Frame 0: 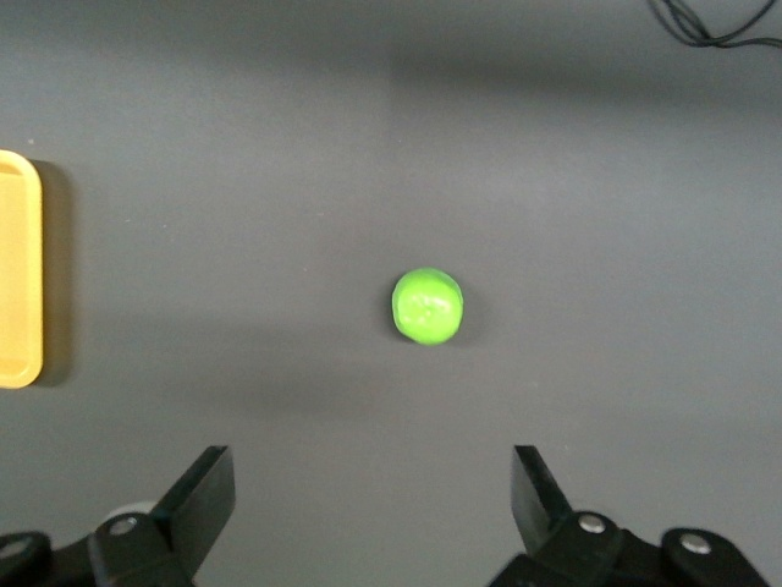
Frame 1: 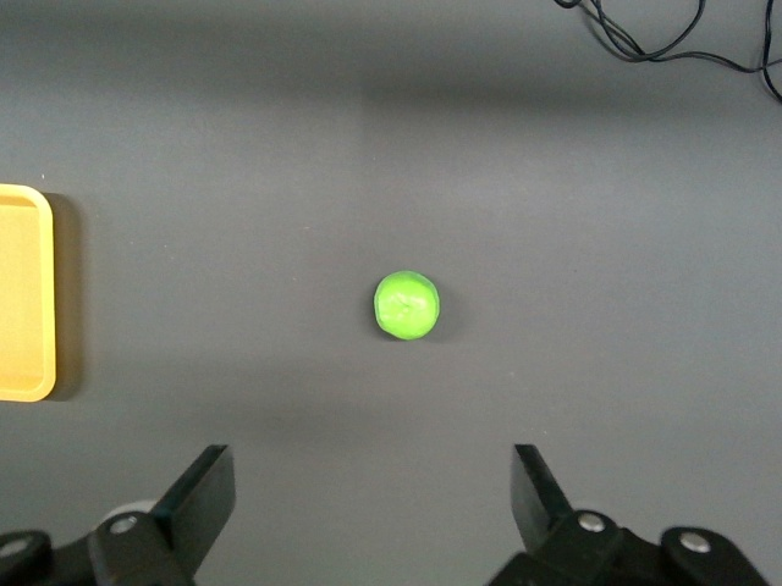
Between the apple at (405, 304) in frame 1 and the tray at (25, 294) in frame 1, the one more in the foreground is the apple.
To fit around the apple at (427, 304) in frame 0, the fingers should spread 0.073 m.
